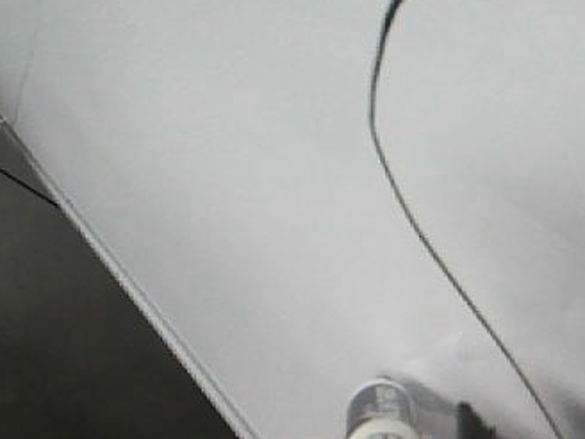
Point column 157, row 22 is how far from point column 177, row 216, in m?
about 0.089m
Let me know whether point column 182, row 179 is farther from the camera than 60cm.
no
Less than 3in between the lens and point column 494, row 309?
no
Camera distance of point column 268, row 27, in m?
about 0.199m
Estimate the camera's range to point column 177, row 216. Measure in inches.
about 12.9in
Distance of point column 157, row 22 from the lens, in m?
about 0.257m
